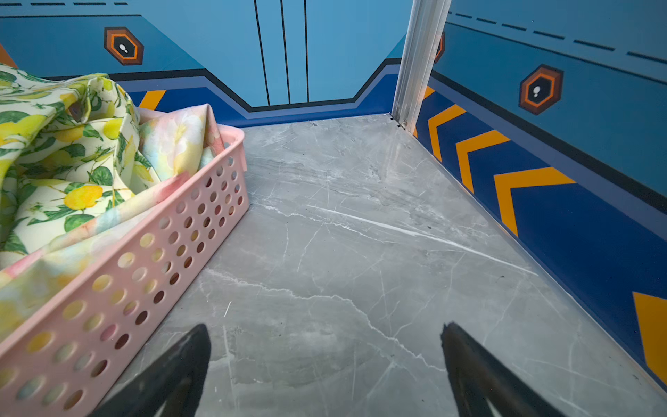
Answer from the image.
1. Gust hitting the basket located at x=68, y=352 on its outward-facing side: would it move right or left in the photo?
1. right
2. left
1
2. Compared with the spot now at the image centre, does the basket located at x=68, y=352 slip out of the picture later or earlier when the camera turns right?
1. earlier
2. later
1
